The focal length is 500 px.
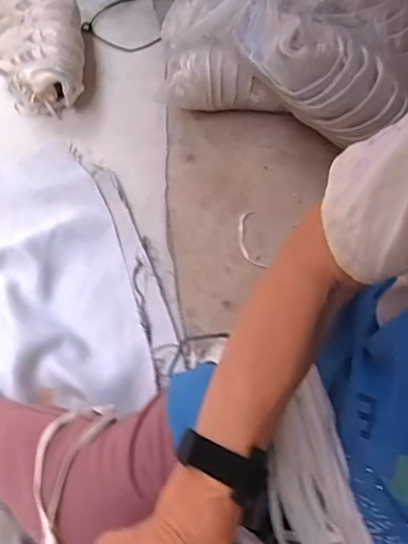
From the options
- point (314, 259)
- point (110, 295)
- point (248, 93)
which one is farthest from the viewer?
point (248, 93)

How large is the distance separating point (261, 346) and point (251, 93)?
2.571 feet

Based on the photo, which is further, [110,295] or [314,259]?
[110,295]

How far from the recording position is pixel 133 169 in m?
1.011

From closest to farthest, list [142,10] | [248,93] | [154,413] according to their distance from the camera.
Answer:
[154,413] < [248,93] < [142,10]

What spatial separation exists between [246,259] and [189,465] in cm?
61.4

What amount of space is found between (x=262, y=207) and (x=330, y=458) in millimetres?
628

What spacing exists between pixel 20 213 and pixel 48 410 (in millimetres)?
509

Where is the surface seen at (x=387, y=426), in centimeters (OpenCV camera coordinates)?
(12.4, 10.2, 38.1)

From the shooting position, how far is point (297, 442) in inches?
18.45

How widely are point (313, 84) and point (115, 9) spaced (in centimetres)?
66.7

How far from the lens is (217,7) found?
91.2 cm

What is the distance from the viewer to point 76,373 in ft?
2.707

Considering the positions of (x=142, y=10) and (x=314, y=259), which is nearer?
(x=314, y=259)

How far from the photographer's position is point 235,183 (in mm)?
1032

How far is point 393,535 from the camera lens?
41.4 cm

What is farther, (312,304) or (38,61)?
(38,61)

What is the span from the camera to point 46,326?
0.843 m

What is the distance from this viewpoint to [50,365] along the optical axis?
82.0cm

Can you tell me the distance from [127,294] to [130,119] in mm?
413

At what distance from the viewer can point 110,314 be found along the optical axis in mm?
880

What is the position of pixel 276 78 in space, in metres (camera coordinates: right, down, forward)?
(0.131, -0.347, 0.874)

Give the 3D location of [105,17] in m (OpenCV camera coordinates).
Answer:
(-0.253, -0.658, 1.198)
